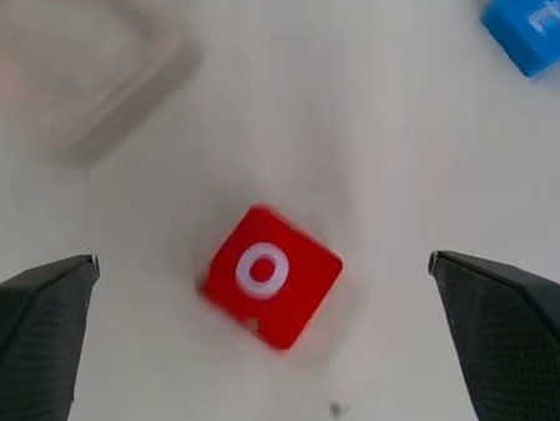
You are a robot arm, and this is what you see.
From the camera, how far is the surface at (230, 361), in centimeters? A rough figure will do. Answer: approximately 15 cm
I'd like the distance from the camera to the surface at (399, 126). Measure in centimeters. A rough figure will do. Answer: approximately 19 cm
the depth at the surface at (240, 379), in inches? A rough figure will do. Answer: approximately 6 in
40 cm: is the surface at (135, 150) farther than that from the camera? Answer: no
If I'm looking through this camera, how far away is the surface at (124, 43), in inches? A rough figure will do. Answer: approximately 7 in
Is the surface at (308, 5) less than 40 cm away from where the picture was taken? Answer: yes
